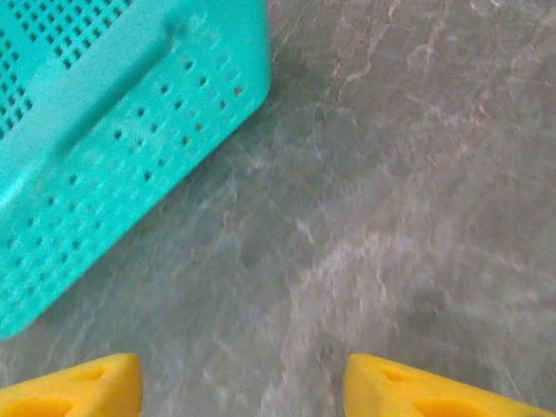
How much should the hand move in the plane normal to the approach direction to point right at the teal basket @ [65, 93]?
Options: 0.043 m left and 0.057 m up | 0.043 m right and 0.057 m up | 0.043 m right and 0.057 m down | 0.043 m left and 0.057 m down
0.043 m left and 0.057 m up

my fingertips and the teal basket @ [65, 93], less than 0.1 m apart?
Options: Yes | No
Yes

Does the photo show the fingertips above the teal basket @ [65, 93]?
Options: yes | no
no

